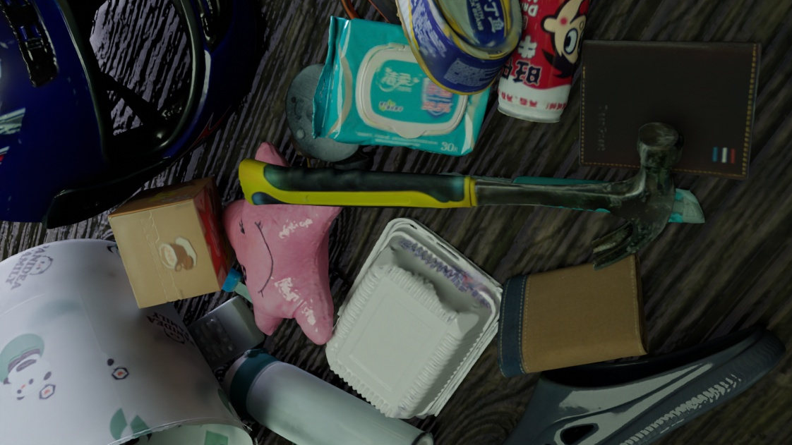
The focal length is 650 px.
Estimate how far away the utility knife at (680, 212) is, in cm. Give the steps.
Opposite edges: (513, 182), (697, 200)
Real span across the line of sight ≈ 14.8 cm
Span in the image = √((697 − 513)² + (200 − 182)²) = 185 px
Depth = focal length × real span ÷ span in the image = 650 × 14.8 ÷ 185 = 52.0 cm
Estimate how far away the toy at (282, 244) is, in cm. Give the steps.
Opposite edges: (276, 148), (264, 333)
Real span across the line of sight ≈ 17.6 cm
Span in the image = √((276 − 264)² + (333 − 148)²) = 185 px
Depth = focal length × real span ÷ span in the image = 650 × 17.6 ÷ 185 = 61.8 cm
